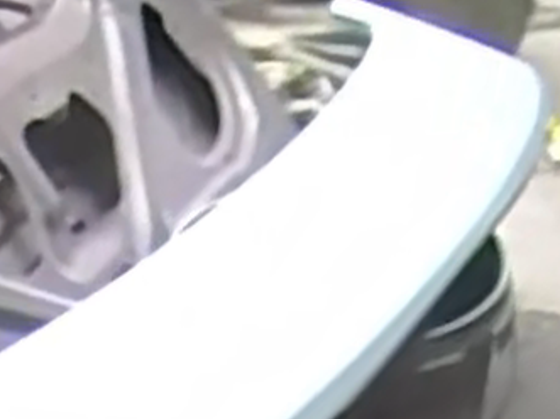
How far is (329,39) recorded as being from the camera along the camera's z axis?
1.929m

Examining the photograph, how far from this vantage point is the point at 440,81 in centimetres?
144.5

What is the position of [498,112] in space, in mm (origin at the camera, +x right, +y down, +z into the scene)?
(206, -92, 1304)

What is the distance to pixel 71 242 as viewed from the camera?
4.807 feet

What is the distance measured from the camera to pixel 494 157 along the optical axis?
4.020ft

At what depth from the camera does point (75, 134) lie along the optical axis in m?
1.461

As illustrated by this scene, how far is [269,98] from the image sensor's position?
1.928m

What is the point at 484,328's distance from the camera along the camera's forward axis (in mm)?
1051

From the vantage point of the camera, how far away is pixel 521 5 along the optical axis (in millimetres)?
2126

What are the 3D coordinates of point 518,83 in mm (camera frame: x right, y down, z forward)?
(237, -125, 1374)

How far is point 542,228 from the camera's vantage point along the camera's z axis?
1.722 metres

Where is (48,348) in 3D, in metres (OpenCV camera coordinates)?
(-0.160, 0.096, 0.925)
